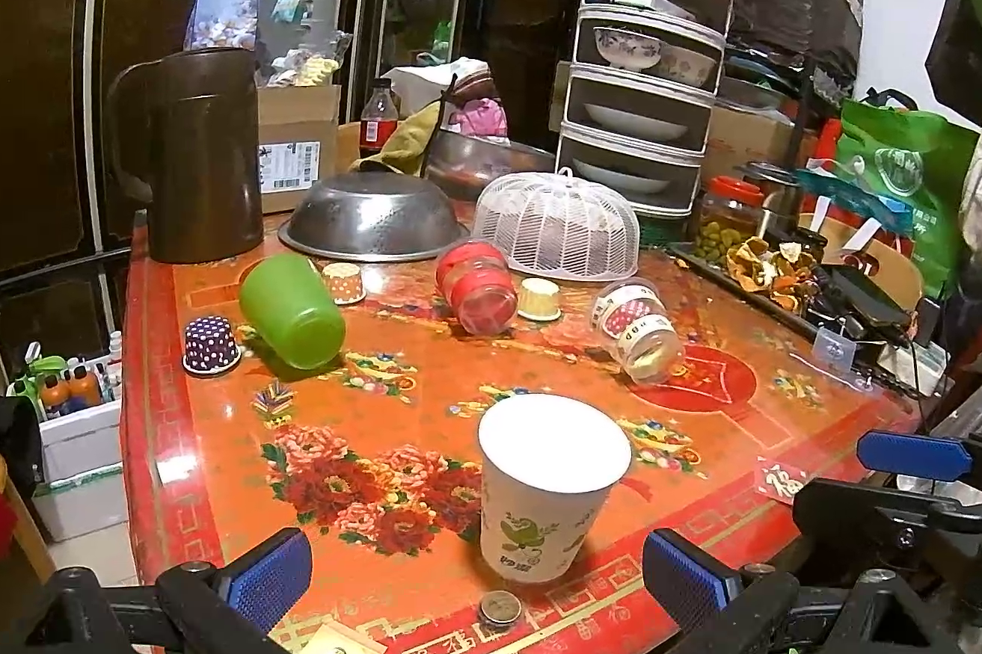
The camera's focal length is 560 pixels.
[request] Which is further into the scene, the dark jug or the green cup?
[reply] dark jug
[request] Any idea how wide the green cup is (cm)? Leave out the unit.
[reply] 6.1
